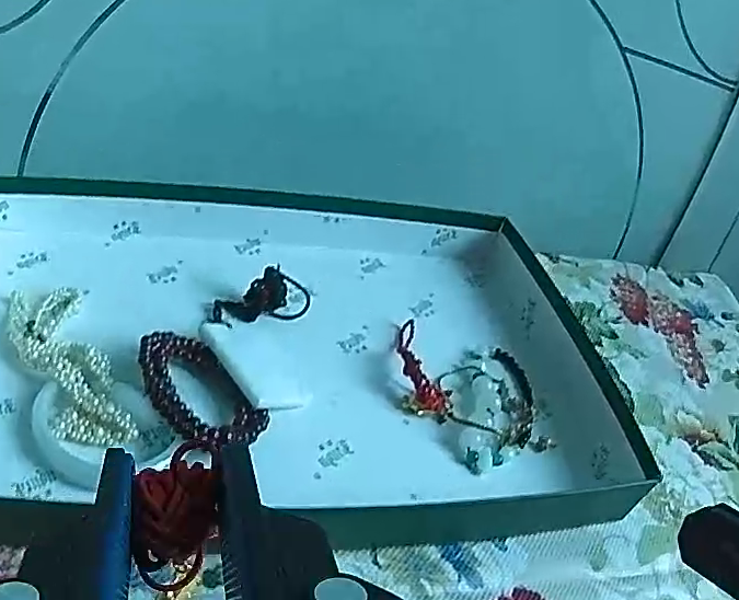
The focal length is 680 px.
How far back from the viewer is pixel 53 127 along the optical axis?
14.76 inches

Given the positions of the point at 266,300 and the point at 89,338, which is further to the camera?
the point at 266,300

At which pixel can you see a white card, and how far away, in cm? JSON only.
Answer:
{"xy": [264, 373], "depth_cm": 30.7}

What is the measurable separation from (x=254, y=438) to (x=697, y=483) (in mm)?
266

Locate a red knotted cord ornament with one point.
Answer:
(170, 499)

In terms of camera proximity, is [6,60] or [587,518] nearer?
[587,518]

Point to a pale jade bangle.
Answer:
(50, 446)

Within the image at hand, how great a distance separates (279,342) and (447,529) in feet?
0.430

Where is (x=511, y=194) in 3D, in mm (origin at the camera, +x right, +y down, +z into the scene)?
(114, -80, 515)

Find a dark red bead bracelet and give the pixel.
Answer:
(186, 384)

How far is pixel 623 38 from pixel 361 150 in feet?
0.730

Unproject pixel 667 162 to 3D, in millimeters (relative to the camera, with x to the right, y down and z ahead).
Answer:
(271, -116, 547)

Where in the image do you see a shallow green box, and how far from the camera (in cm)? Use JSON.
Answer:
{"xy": [585, 510], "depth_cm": 29.0}

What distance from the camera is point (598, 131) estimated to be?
1.652ft

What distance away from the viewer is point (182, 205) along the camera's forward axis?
371mm

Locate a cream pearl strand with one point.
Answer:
[60, 367]

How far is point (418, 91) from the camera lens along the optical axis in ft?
1.431

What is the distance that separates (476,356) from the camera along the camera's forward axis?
14.66 inches

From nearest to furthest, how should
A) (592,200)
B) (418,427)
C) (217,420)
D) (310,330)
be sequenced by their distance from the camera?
(217,420) → (418,427) → (310,330) → (592,200)

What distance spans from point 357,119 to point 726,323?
35.4 centimetres

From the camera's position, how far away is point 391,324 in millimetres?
379

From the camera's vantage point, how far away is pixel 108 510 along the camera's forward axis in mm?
89

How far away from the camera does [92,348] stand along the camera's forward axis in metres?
0.279
